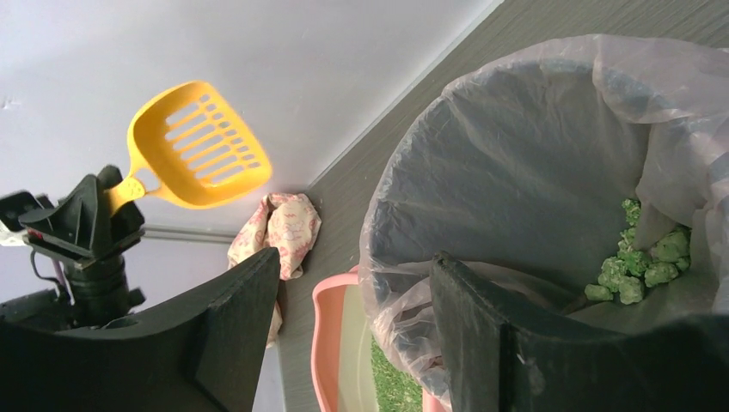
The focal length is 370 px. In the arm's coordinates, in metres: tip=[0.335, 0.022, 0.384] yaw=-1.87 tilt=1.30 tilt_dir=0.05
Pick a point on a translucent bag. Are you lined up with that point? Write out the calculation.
Translucent bag: at (583, 126)
Going straight down, the gripper lands at: (619, 284)
Error right in the picture ≈ 0.035 m (measured parallel to the ground, though from here the point appears left of the landing spot)
Error up in the picture ≈ 0.100 m
Picture right, in the arm's axes = (cos(yaw), sin(yaw)) = (cos(-1.87), sin(-1.87)) = (-0.295, -0.956)
Picture up, in the arm's axes = (-sin(yaw), cos(yaw)) = (0.956, -0.295)
Move = error right × picture right + error up × picture up = 0.035 × (-0.295, -0.956) + 0.100 × (0.956, -0.295) = (0.085, -0.063) m
Target = tip + move = (0.335, 0.022) + (0.085, -0.063) = (0.420, -0.041) m
Distance to move = √(0.085² + (-0.063)²) = 0.106 m
Lined up (within 0.02 m)? 0.106 ≥ 0.02, so no
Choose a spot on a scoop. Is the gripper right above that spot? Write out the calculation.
Scoop: at (191, 141)
Going straight down, the gripper lands at: (619, 284)
Error right in the picture ≈ -0.209 m
Error up in the picture ≈ 0.123 m
Picture right, in the arm's axes = (cos(yaw), sin(yaw)) = (cos(-1.87), sin(-1.87)) = (-0.295, -0.956)
Picture up, in the arm's axes = (-sin(yaw), cos(yaw)) = (0.956, -0.295)
Move = error right × picture right + error up × picture up = -0.209 × (-0.295, -0.956) + 0.123 × (0.956, -0.295) = (0.179, 0.164) m
Target = tip + move = (0.335, 0.022) + (0.179, 0.164) = (0.514, 0.186) m
Distance to move = √(0.179² + 0.164²) = 0.243 m
Lined up (within 0.02 m)? 0.243 ≥ 0.02, so no
